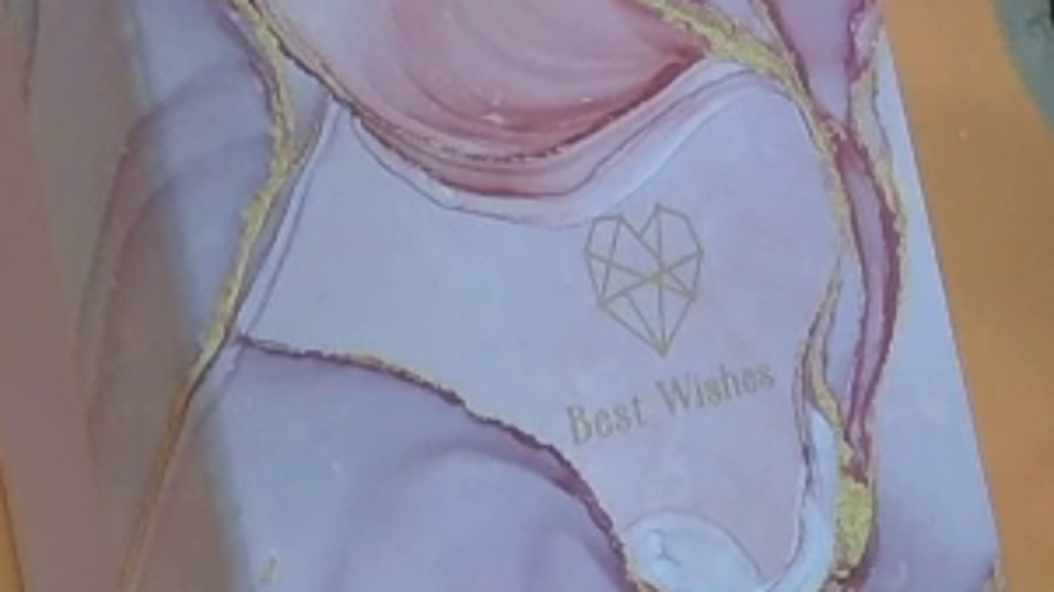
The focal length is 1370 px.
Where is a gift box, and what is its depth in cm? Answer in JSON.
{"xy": [481, 394], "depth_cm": 17.6}
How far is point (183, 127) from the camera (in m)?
0.16
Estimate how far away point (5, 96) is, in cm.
18.5
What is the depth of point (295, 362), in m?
0.16
